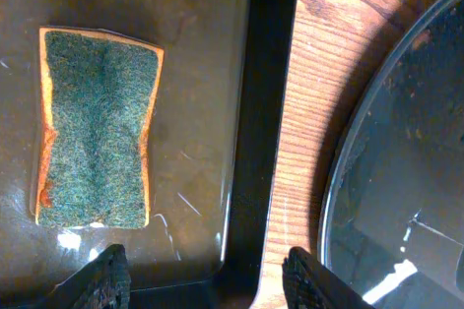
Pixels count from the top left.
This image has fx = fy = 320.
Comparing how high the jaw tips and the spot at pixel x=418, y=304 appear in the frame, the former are higher.
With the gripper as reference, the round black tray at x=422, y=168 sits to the right.
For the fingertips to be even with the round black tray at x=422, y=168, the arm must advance 14.5 cm.
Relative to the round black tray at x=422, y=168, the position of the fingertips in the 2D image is lower.
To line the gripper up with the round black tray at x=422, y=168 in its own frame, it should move 16.9 cm right and 5.0 cm down.
